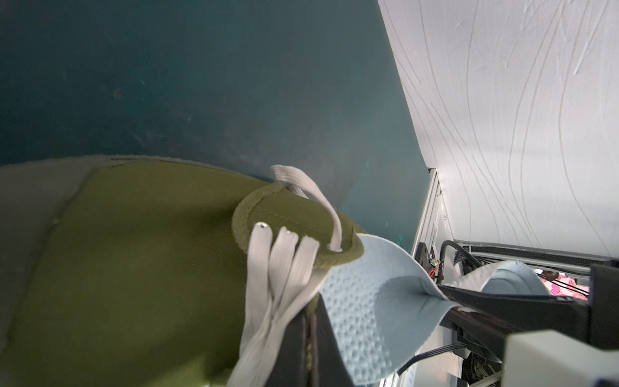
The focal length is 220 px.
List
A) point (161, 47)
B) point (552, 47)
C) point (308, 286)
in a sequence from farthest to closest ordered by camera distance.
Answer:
point (552, 47)
point (161, 47)
point (308, 286)

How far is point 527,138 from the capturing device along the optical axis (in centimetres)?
42.3

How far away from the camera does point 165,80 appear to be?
132 mm

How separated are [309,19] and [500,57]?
14.01 inches

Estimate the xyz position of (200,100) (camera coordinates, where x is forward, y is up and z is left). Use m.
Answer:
(0.147, 0.055, 0.072)

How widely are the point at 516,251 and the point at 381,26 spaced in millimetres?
649

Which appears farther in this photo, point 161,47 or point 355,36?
point 355,36

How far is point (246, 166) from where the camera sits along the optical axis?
0.559 ft

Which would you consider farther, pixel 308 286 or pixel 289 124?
pixel 289 124

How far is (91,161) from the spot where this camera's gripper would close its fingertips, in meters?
0.12

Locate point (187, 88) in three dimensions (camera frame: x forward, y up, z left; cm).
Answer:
(14.1, 6.0, 7.7)

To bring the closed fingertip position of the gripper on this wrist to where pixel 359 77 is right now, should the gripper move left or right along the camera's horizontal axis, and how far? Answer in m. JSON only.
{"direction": "right", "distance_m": 0.075}

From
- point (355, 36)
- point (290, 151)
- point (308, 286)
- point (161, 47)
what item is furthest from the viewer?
point (355, 36)

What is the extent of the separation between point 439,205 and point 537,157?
0.21 m

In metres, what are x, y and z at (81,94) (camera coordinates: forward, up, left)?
(0.105, 0.043, 0.110)

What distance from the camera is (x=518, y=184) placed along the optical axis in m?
0.49

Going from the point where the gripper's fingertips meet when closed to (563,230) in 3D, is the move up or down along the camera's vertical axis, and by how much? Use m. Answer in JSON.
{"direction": "down", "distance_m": 0.044}

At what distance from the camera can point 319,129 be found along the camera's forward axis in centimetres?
23.8

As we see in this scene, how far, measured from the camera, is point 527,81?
36.9 centimetres

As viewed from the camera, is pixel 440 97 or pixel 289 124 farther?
pixel 440 97

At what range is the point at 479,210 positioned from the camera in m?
0.58

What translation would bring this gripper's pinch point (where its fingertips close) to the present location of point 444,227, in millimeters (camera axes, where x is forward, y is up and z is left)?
(514, -55, -387)

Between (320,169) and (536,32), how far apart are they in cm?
40.3

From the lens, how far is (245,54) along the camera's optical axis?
172 mm

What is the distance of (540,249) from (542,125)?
0.35 meters

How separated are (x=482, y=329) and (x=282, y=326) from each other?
0.526 feet

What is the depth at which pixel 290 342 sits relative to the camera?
0.07m
